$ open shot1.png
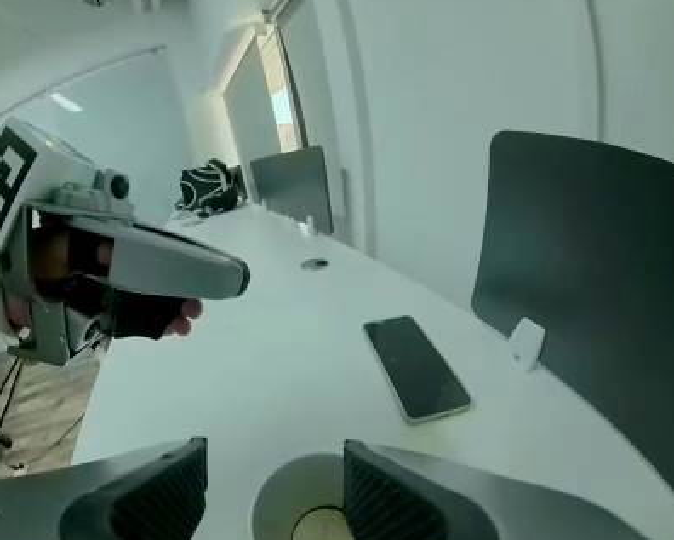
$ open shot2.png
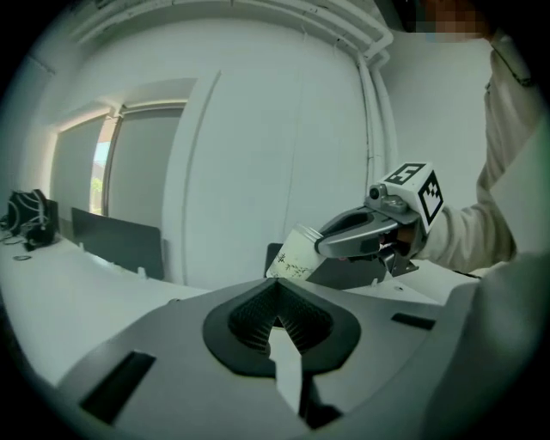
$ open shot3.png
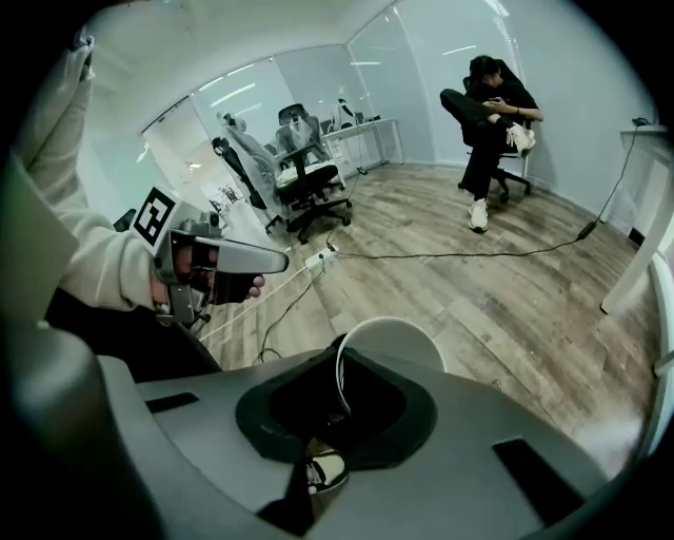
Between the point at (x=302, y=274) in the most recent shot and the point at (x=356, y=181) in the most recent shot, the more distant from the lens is the point at (x=356, y=181) in the most recent shot.
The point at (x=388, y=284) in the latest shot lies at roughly 70.8cm from the camera.
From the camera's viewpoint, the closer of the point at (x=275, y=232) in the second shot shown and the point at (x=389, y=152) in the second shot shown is the point at (x=275, y=232) in the second shot shown.
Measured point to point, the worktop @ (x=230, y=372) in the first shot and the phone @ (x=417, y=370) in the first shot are 23.9cm apart.
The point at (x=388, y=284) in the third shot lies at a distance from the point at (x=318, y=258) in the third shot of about 47.0cm.
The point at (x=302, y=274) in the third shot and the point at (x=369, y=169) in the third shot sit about 256.4cm from each other.
